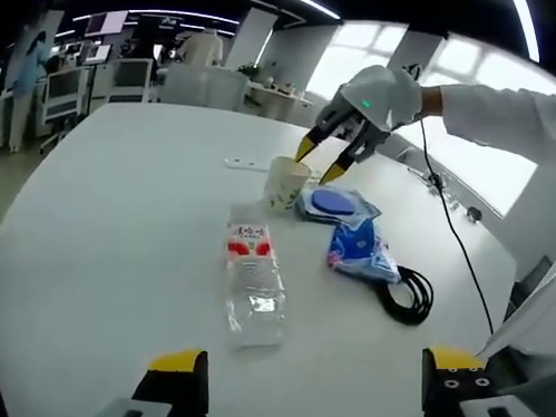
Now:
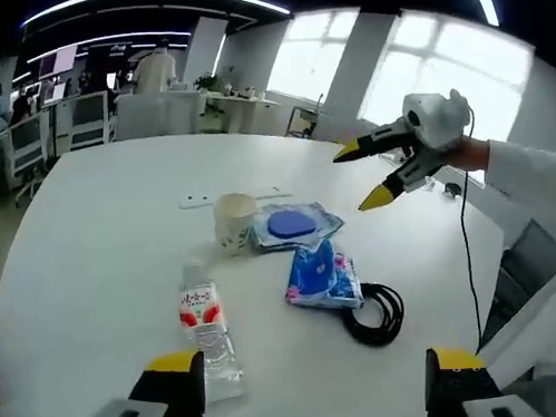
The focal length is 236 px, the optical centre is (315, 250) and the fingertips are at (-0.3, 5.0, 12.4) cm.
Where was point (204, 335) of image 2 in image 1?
[254, 265]
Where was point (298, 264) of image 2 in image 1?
[339, 236]
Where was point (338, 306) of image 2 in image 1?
[377, 278]
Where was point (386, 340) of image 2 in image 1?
[415, 321]
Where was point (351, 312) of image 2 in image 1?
[387, 288]
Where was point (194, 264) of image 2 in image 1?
[246, 205]
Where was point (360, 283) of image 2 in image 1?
[396, 265]
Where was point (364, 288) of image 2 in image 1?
[399, 270]
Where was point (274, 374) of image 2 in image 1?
[313, 328]
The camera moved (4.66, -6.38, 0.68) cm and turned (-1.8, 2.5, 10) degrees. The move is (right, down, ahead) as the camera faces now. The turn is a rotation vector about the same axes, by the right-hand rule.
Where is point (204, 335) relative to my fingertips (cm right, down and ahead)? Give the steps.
Same point in image 1: (254, 265)
Lens distortion: too large to triangulate
Depth by eye ≈ 19.8 cm
Right of the camera ≈ -10.7 cm
Down from the camera ≈ 8.2 cm
Offset = (right, down, depth) − fingertips = (-10.7, 8.2, 19.8) − (-0.3, 5.0, 12.4) = (-10.4, 3.2, 7.4) cm
Would the fingertips close on that exact spot? no
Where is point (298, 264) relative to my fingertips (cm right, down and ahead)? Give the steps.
Same point in image 1: (339, 236)
Lens distortion: small
With the camera's turn undone = (339, 236) rotated by (1.8, -2.5, -10) degrees = (325, 226)
Disparity in y = 226 − 264 = -38 px
Pixels from centre = 226 − 250 = -24 px
Depth = (focal length × move down − pixels from centre × move ahead) ÷ disparity = (236 × (-6.38) − (-24) × 0.68) ÷ (-38) = (-1505.68 − (-16.32)) ÷ (-38) = -1489.36 ÷ (-38) = 39.2 cm
Right of the camera ≈ -3.0 cm
Down from the camera ≈ 2.4 cm
Offset = (right, down, depth) − fingertips = (-3.0, 2.4, 39.2) − (-0.3, 5.0, 12.4) = (-2.7, -2.6, 26.8) cm
Would the fingertips close on that exact spot? no
